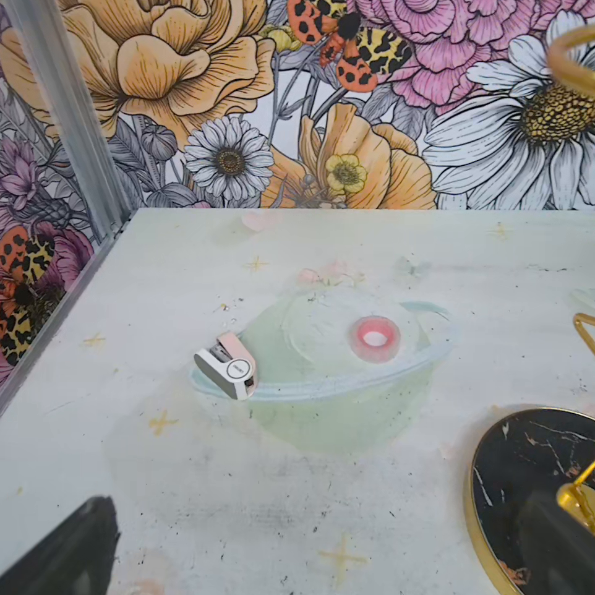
fingertip-to-pink tape roll at (373, 339) lateral offset:
right: 2.4 in
the pink tape roll at (373, 339) depth along approach from the fingertips:
11.8 in
